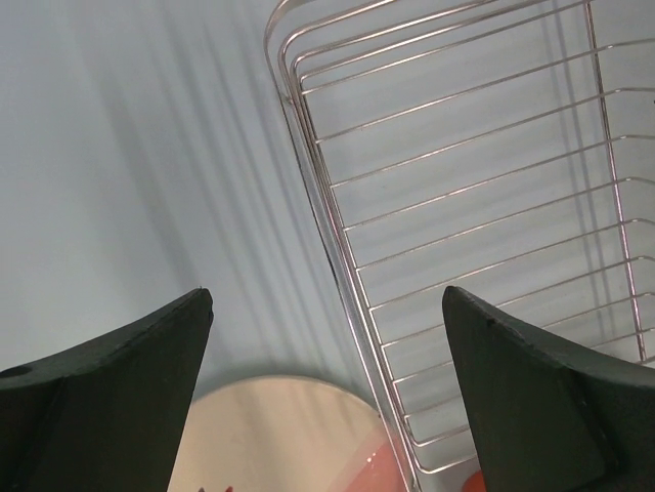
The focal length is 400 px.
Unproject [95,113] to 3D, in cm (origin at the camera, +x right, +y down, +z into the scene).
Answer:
(-15.2, -8.8, 25.6)

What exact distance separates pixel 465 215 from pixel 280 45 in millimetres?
174

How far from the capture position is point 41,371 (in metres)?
0.074

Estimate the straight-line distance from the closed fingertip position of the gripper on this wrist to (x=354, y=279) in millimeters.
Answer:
148

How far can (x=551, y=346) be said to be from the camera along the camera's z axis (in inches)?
3.48

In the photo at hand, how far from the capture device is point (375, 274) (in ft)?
0.973

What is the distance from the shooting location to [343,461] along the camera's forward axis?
320mm

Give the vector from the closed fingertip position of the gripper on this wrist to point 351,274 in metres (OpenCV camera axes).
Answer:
(0.017, 0.001, 0.145)

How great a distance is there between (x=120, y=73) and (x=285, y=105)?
0.106 meters

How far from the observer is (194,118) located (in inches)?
10.35

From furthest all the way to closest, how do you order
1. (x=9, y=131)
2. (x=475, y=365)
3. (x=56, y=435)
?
(x=9, y=131) → (x=475, y=365) → (x=56, y=435)

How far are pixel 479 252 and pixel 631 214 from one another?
0.126 metres

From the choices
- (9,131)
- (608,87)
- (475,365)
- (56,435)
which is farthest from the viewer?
(608,87)

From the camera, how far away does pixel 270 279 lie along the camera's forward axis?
0.950 ft

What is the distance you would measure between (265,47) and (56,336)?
9.68 inches

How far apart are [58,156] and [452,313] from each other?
26.4 cm

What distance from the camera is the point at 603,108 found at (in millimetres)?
290

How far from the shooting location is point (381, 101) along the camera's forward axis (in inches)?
10.74

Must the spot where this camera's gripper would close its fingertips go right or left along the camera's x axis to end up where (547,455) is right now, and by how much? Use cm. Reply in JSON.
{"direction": "right", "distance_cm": 4.5}

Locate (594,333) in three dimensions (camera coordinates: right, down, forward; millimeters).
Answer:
(216, 69, 325)

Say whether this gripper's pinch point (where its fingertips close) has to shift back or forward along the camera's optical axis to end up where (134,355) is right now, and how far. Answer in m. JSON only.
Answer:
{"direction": "back", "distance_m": 0.058}

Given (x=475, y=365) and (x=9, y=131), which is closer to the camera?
(x=475, y=365)

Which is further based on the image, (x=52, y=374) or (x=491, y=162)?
(x=491, y=162)

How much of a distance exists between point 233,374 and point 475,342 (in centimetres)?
22.7

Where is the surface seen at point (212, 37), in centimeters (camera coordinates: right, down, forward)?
(-7.6, -13.6, 25.4)

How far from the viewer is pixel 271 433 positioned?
0.308 meters
